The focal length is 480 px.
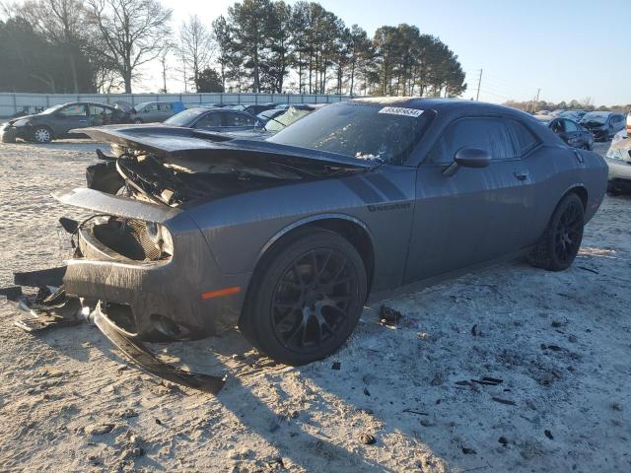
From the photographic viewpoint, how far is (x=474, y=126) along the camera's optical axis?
154 inches

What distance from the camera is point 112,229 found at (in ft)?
10.1

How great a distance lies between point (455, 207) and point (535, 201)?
124 cm

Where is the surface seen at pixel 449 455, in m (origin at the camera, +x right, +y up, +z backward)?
(0.64, -1.04, -2.29)

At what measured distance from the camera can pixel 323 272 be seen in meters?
2.93

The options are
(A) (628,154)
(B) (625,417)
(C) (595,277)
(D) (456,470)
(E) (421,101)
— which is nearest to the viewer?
(D) (456,470)

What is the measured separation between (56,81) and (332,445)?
57953mm

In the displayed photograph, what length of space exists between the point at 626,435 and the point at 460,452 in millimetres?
926

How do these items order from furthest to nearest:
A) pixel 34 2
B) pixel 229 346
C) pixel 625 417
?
pixel 34 2
pixel 229 346
pixel 625 417

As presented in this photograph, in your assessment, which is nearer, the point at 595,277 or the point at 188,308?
the point at 188,308

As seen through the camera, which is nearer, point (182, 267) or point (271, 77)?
point (182, 267)

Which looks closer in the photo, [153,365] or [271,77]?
[153,365]

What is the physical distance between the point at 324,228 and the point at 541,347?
5.85 feet

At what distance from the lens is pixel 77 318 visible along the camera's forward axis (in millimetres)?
3340

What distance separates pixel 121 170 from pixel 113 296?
962 mm

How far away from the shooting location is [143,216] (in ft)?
8.30

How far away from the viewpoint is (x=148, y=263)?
2.50 m

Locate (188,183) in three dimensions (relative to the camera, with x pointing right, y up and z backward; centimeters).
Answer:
(-72, 30, -272)

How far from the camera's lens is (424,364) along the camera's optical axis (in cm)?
307

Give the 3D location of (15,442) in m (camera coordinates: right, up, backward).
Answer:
(-1.40, -0.96, -2.24)

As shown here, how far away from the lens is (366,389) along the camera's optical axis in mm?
2770

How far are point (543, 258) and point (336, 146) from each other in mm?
2640

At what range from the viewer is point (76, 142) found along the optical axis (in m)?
18.9
